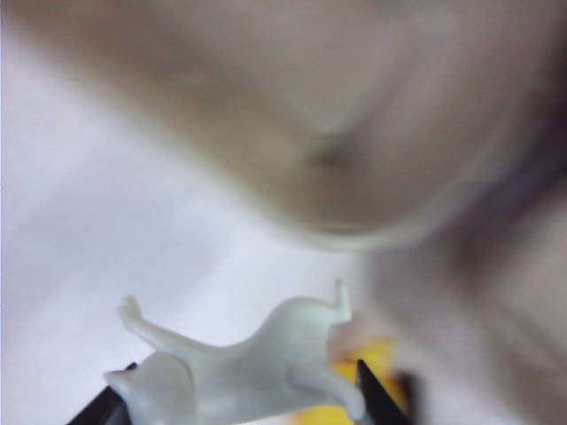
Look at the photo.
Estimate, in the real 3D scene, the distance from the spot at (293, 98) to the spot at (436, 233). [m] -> ~0.081 m
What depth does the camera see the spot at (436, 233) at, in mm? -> ~170 mm
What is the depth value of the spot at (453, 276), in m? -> ~0.174 m
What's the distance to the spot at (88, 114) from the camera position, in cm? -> ~14.7 cm
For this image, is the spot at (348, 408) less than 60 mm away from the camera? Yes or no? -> no
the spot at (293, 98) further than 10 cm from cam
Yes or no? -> yes
